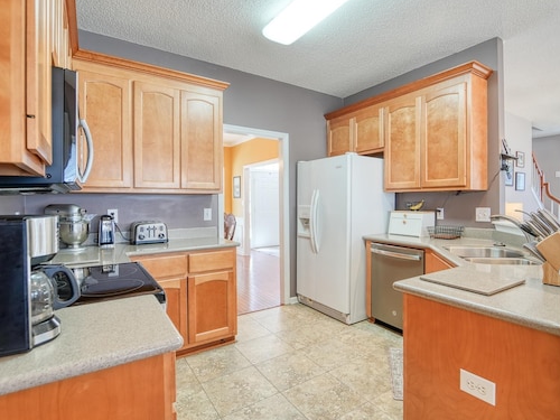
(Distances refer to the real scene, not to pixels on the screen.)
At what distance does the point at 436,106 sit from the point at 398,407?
2.41 metres

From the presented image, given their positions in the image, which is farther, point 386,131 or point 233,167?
point 233,167

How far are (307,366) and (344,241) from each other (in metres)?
1.23

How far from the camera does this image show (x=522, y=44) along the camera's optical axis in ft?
8.88

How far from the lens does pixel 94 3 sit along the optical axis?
2.38 metres

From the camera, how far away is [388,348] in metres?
2.57

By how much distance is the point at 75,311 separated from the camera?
1.10m

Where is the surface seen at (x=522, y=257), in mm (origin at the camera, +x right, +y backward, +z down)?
(1649, -2024, 319)

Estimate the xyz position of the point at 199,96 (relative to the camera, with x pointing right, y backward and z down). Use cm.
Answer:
(-69, -285, -99)

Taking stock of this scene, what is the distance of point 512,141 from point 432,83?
2.93 meters

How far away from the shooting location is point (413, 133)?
296 centimetres

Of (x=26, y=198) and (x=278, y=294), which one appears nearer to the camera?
(x=26, y=198)

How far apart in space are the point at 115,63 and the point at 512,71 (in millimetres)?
3904

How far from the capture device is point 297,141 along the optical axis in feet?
12.5

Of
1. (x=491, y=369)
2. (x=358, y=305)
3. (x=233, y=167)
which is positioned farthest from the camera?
(x=233, y=167)

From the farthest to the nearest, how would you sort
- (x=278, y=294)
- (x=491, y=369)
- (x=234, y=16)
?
1. (x=278, y=294)
2. (x=234, y=16)
3. (x=491, y=369)

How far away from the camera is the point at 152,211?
9.78 ft

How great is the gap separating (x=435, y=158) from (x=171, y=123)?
2.33m

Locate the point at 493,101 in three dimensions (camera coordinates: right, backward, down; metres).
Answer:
(1.86, -2.61, -0.94)

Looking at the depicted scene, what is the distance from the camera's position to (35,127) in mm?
746

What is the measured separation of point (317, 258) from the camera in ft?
11.3

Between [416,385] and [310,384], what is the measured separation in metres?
1.04

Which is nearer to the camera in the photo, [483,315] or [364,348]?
[483,315]
